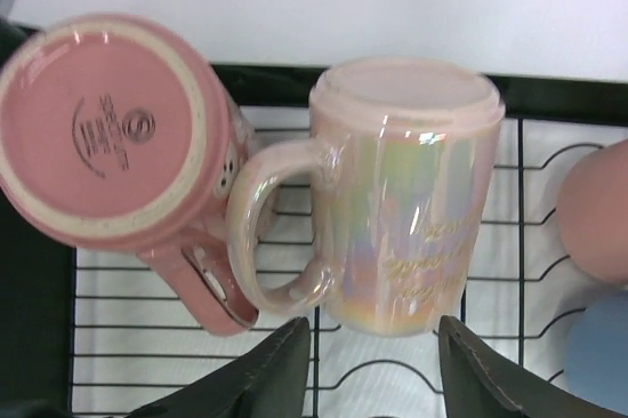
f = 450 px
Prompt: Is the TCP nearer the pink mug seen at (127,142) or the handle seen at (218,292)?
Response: The handle

